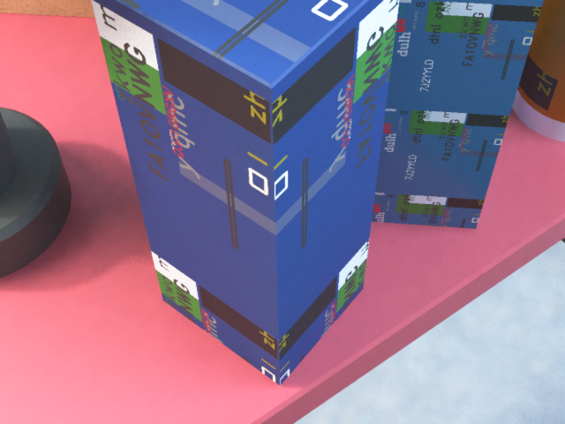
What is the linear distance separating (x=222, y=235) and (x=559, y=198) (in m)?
0.22

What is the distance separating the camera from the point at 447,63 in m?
0.36

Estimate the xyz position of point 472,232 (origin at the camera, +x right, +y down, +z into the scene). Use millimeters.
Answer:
(100, 11, 454)

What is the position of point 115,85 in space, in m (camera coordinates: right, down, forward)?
(-0.060, -0.045, 0.307)

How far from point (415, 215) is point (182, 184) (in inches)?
6.51

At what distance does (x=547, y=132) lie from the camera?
490mm

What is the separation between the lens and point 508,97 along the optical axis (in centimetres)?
37.5

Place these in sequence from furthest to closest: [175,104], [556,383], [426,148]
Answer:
[556,383], [426,148], [175,104]

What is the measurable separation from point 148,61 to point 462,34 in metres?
0.14

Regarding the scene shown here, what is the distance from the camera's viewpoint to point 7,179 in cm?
42.8

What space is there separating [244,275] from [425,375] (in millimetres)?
1122

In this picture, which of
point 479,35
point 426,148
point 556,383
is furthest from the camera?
point 556,383

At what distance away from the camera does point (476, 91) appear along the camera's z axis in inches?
14.73

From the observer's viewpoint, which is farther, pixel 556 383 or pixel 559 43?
pixel 556 383

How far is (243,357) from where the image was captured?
1.344 feet

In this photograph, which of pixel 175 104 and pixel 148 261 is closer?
pixel 175 104

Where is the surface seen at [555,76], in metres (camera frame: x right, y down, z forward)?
(0.146, -0.072, 0.459)

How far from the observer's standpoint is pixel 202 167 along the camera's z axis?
305mm

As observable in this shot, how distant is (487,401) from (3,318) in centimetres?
109.4

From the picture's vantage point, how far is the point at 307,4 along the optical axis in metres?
0.26

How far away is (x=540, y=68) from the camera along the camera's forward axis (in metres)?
0.47

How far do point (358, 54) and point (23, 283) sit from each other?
0.24 metres
